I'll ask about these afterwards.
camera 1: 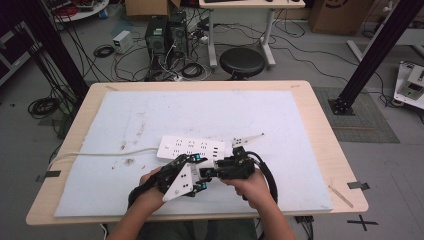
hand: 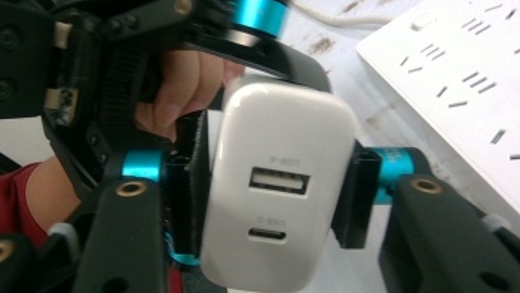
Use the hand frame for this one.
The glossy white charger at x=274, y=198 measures 3 centimeters across.
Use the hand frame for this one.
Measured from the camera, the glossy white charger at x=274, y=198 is 8 centimeters away.
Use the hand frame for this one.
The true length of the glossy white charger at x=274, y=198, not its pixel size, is 6 centimeters.
